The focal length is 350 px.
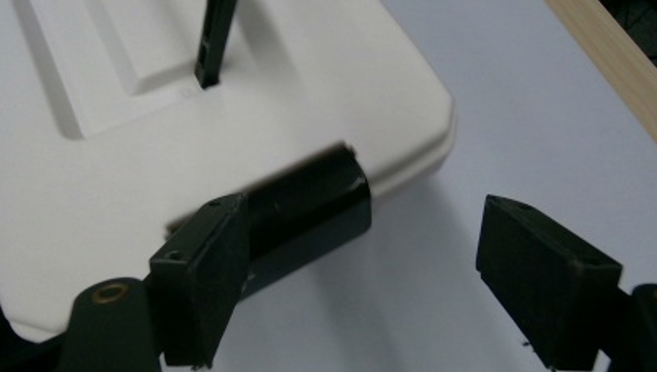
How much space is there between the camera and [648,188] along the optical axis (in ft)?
0.973

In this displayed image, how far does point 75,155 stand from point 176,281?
168mm

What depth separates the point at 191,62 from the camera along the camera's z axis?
0.699 feet

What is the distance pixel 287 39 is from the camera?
0.220 meters

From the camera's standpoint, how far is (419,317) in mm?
247

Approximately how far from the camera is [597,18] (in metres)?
0.366

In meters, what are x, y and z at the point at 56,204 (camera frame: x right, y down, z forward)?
(-0.141, 0.010, 0.182)

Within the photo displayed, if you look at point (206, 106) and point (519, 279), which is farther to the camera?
point (206, 106)

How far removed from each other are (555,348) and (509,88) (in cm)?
29.9

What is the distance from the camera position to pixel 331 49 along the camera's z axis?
0.218m

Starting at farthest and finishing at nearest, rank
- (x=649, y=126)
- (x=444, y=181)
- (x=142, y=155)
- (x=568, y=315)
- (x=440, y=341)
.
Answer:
(x=649, y=126) → (x=444, y=181) → (x=440, y=341) → (x=142, y=155) → (x=568, y=315)

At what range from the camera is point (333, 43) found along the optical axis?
0.220 metres

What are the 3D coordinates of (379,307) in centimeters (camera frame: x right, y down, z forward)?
(3.6, 8.5, 24.7)

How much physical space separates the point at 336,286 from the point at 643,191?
0.886ft

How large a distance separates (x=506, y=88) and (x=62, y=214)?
0.345 m

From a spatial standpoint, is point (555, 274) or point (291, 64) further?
point (291, 64)

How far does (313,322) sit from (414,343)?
71mm

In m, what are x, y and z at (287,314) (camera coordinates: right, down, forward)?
(-0.028, 0.088, 0.242)

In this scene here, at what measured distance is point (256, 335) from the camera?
0.236 meters

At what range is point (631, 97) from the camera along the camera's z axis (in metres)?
0.333

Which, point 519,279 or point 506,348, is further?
point 506,348

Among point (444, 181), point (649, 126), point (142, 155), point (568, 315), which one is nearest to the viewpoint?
point (568, 315)

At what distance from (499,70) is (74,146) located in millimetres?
338
